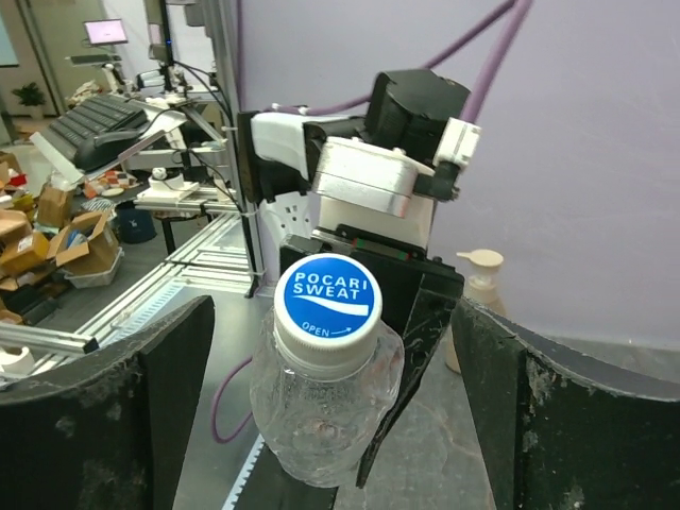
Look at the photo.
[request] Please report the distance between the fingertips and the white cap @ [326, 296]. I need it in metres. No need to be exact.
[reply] 0.04
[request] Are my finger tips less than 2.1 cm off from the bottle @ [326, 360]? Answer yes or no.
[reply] no
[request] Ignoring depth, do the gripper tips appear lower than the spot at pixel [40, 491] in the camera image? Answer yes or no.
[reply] no
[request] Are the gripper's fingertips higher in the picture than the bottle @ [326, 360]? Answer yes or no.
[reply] yes
